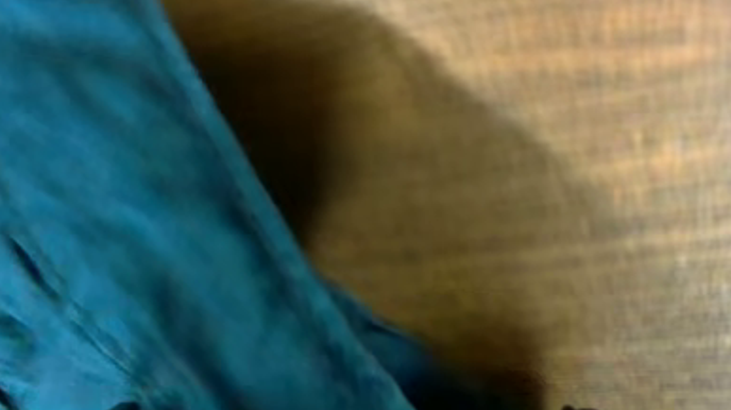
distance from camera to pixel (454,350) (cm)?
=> Roughly 10.9 cm from the viewpoint.
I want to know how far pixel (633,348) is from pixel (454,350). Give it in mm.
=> My estimate is 30 mm.
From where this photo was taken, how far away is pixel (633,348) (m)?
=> The depth is 0.099 m.
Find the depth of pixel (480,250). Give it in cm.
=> The depth is 10.3 cm.
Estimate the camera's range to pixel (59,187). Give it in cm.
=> Approximately 11.1 cm.
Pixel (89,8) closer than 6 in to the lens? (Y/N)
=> Y.
